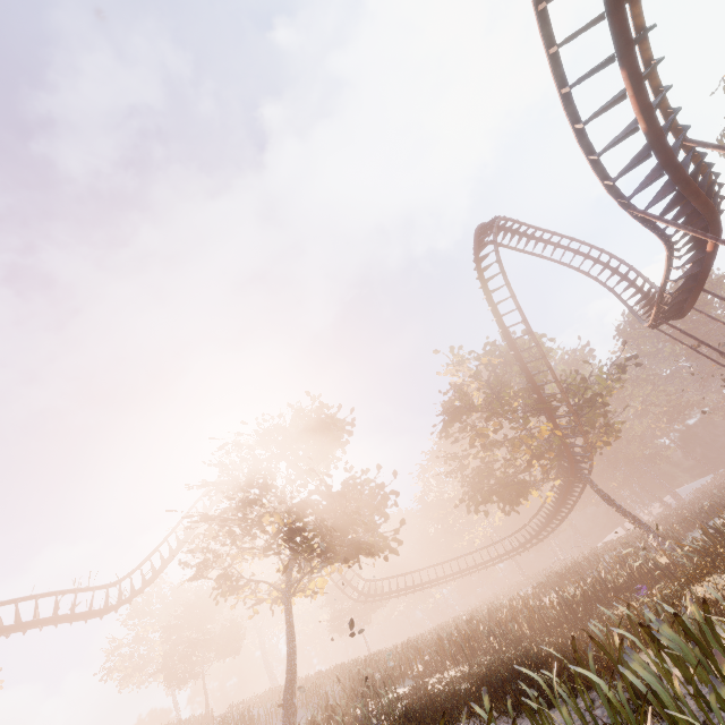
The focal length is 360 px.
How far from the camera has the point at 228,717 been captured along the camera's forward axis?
73.1ft

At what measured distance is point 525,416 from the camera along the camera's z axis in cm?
2573

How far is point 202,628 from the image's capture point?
132 ft

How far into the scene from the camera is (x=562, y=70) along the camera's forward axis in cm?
933

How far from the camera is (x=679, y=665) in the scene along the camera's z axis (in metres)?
4.52

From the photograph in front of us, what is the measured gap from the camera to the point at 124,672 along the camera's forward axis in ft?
145

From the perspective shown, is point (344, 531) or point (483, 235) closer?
point (344, 531)

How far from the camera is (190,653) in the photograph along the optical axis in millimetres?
38188

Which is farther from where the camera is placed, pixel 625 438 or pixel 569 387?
pixel 625 438

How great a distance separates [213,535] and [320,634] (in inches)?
2643

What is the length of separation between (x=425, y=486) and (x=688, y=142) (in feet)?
190

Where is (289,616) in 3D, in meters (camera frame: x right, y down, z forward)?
(-3.50, 12.18, 17.36)

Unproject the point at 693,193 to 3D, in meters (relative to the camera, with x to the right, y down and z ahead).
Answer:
(9.90, -5.06, 10.84)

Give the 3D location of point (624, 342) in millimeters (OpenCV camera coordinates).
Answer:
(19883, -1503, 27484)

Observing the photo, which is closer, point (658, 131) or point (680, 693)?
point (680, 693)

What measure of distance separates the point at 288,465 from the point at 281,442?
8.19 ft

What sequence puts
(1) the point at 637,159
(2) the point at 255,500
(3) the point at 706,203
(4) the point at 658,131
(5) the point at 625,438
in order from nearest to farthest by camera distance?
(4) the point at 658,131 < (1) the point at 637,159 < (3) the point at 706,203 < (2) the point at 255,500 < (5) the point at 625,438

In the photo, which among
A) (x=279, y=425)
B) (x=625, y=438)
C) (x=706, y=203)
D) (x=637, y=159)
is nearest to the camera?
(x=637, y=159)

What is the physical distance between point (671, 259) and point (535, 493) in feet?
82.4

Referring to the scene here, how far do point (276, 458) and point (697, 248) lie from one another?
69.7 feet

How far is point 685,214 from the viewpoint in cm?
1197

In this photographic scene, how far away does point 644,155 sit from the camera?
32.7 feet

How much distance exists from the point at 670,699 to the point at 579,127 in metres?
11.8
